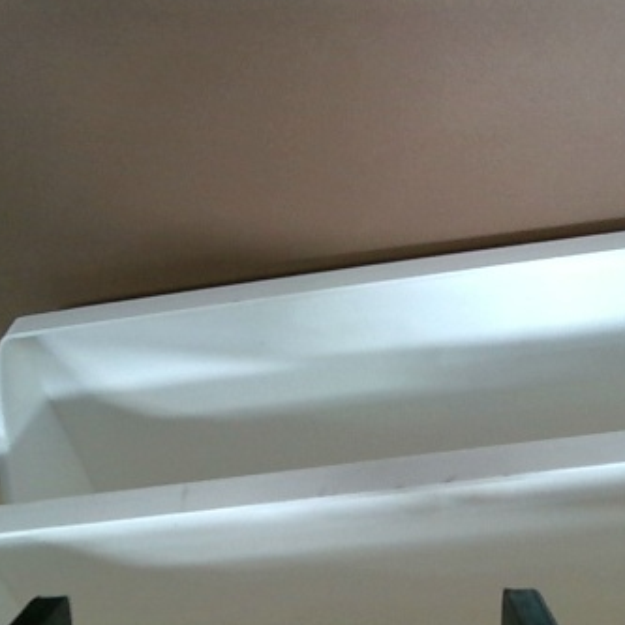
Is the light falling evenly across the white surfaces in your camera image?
No, the white surfaces have bright patches and soft-edged shadows.
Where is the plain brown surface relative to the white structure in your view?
The brown surface is above the white structure in the view, right next to its upper edge.
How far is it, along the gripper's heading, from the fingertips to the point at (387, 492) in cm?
Approximately 2.7 cm
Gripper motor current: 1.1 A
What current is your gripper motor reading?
My gripper motor current reads 1.1 A.
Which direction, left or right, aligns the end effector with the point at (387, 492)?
Right
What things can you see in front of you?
White shelf-like structure, brown surface, dark gripper tips
